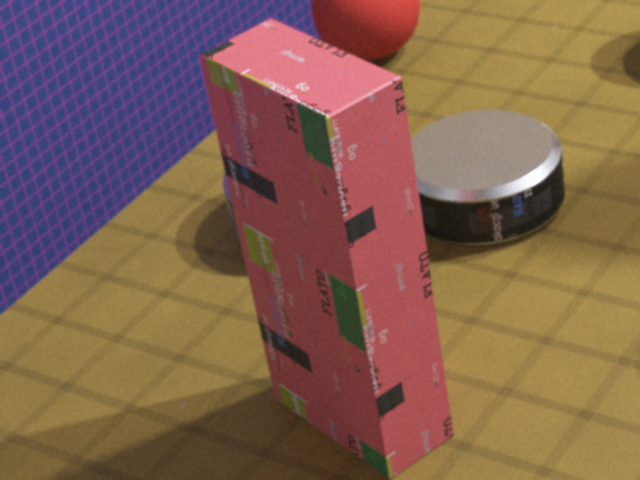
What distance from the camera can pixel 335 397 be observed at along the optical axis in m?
0.735

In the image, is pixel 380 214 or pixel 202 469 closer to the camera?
pixel 380 214

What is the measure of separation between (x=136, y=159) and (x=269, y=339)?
473 millimetres

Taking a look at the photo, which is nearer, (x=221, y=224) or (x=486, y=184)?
(x=486, y=184)

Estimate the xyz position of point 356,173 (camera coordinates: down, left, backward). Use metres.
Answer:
(-0.026, -0.014, -0.649)

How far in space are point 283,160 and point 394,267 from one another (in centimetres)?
6.3

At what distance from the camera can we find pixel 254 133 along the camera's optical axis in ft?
2.229

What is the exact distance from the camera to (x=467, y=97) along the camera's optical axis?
38.88 inches

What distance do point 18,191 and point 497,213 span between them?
39.4 centimetres

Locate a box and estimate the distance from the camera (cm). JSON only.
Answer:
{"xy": [332, 239], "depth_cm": 66.9}

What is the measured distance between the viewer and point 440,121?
35.51 inches

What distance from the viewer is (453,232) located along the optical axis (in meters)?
0.857

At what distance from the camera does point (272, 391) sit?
79.3cm

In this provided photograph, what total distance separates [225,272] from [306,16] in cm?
51.4

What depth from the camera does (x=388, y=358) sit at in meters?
0.701

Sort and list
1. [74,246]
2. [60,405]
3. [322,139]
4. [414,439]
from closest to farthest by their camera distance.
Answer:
[322,139] < [414,439] < [60,405] < [74,246]

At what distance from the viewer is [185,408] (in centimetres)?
79.3

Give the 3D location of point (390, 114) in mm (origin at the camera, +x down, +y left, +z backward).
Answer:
(-48, -27, -649)
